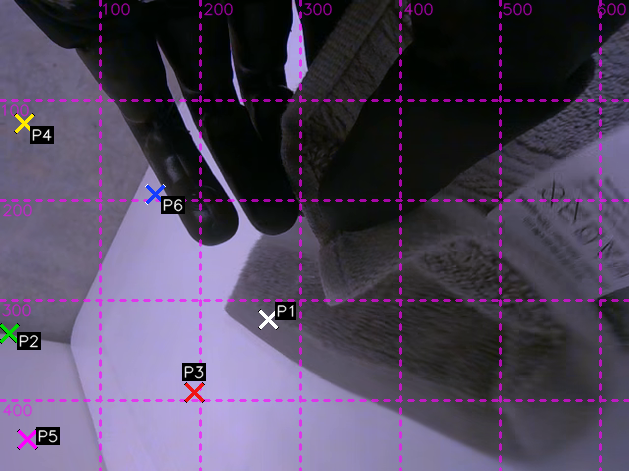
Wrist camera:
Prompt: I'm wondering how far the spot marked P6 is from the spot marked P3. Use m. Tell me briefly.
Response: 0.364 m

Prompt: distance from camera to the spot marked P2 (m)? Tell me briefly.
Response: Depth: 0.610 m.

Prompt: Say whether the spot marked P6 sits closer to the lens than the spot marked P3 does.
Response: no

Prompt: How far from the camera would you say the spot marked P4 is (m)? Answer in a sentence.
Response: I'd say 0.566 m.

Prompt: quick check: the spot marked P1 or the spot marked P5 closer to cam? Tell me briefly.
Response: Closer: the spot marked P1

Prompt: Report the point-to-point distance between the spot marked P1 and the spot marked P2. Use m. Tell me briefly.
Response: Roughly 0.564 m in a straight line.

